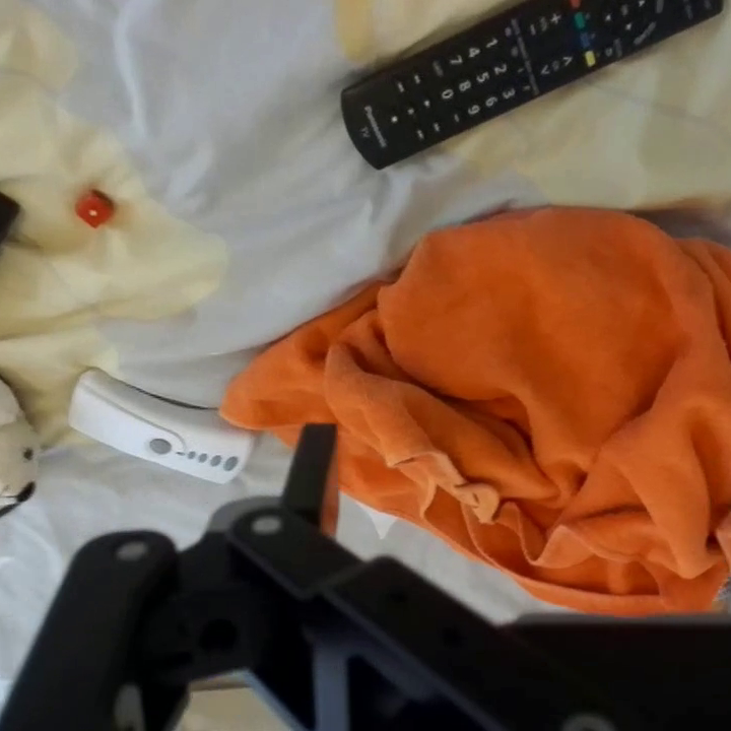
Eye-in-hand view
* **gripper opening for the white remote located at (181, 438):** 0.05 metres
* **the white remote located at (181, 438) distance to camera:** 0.53 metres
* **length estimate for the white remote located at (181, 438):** 0.13 metres
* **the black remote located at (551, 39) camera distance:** 0.40 metres
